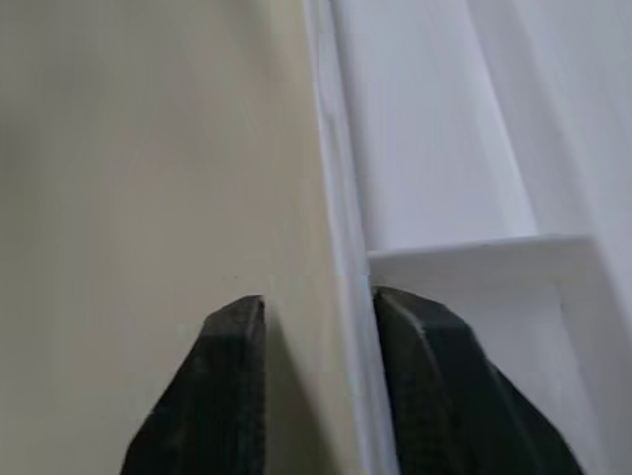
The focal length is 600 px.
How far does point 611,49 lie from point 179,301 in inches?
4.30

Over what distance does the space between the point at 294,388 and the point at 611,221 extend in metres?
0.067

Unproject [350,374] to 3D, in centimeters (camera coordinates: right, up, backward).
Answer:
(0.5, -1.9, -8.4)

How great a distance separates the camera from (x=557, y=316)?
0.107 metres

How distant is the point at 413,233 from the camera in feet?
0.383

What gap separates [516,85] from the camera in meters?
0.137

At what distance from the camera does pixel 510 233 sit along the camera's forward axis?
0.118 metres

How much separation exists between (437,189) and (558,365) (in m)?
0.041

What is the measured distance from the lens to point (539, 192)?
122 millimetres

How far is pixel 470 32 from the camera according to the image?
5.78 inches

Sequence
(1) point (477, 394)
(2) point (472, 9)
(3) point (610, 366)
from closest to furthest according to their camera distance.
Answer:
(1) point (477, 394) < (3) point (610, 366) < (2) point (472, 9)

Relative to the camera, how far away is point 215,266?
0.109 meters

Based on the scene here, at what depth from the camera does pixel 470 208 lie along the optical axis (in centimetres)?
12.2

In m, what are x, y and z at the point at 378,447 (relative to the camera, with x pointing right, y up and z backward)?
(0.008, -0.027, -0.078)

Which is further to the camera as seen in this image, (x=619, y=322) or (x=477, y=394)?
(x=619, y=322)

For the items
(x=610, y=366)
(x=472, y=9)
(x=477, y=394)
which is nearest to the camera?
(x=477, y=394)

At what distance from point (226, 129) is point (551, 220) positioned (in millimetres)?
67

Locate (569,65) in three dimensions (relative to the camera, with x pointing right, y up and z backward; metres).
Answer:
(0.056, 0.038, -0.137)

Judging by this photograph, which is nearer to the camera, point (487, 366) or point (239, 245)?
point (487, 366)

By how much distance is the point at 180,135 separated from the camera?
0.124 metres

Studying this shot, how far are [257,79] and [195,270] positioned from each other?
0.048 m

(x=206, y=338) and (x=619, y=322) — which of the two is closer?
(x=206, y=338)
